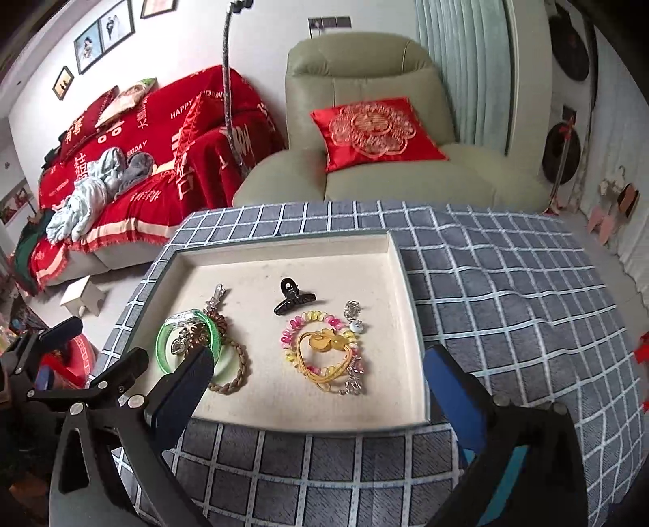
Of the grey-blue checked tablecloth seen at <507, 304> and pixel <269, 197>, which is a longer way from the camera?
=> pixel <269, 197>
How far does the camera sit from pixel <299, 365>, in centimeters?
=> around 20.2 cm
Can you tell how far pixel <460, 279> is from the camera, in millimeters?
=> around 256 mm
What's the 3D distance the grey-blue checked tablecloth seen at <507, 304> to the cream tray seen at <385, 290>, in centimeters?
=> around 14.6 cm
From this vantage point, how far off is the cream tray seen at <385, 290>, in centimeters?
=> around 26.1 cm
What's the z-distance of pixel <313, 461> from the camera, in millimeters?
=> around 155 mm
